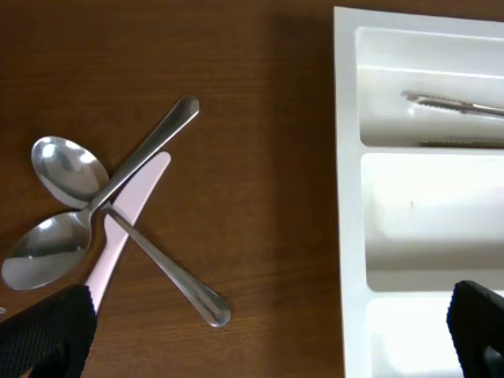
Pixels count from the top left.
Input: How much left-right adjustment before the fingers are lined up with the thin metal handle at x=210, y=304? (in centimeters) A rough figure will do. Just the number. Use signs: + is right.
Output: -5
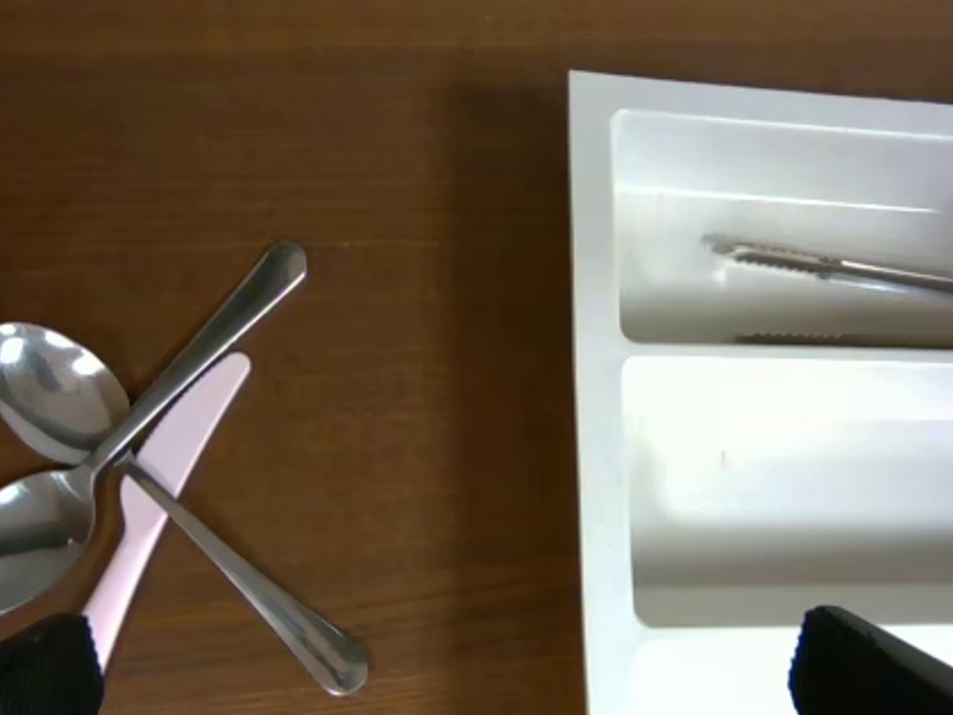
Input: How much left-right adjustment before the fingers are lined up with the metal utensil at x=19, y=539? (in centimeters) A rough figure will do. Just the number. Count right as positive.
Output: -16
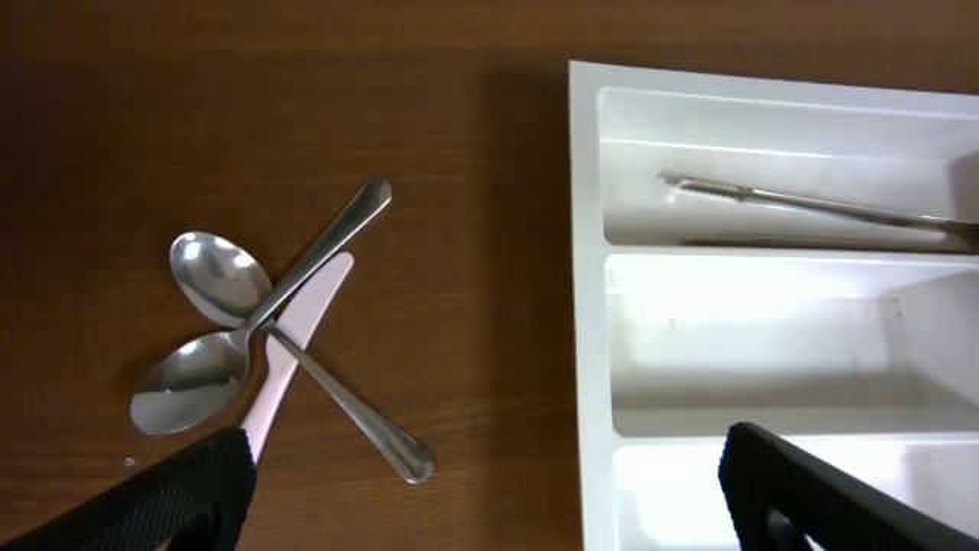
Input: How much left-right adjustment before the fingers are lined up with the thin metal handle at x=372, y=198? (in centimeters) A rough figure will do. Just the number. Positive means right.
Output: -7
